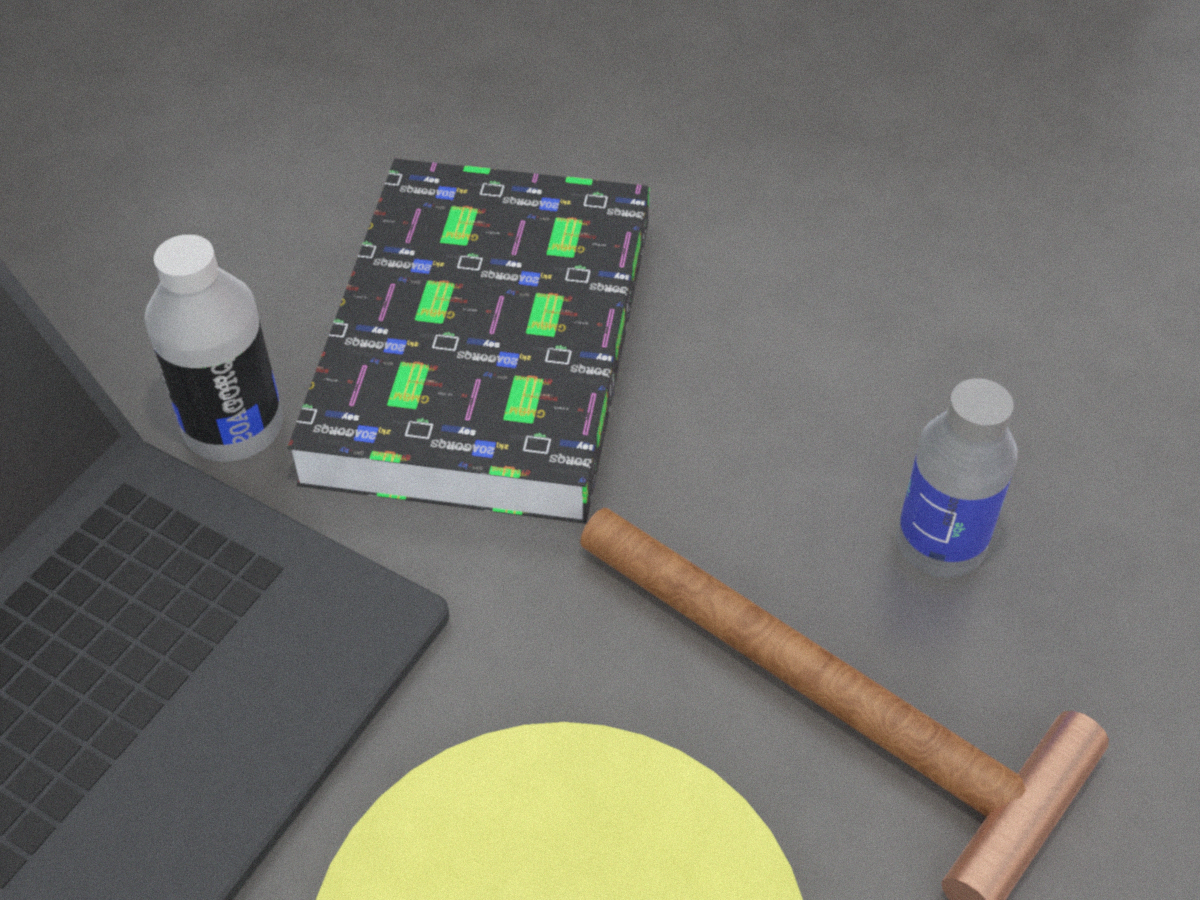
Operator: Looking at this photo, is the hammer at (878, 713) farther from the camera than the book at (477, 342)? Reply YES or NO.
Robot: NO.
Operator: In this image, which is closer: the point at (179, 609) or the point at (262, 157)?
Robot: The point at (179, 609) sits closer.
Operator: How far is the bottle at (212, 353) from me, looking through this camera? Roughly is fine.
Robot: Depth: 811 millimeters.
Operator: I'd like the distance from the camera to the point at (871, 446). Roughly is fine.
Robot: About 885 millimeters from the camera.
Operator: Am I right that the point at (956, 743) is closer to the camera than the point at (579, 242), or not? Reply YES or NO.
Robot: YES.
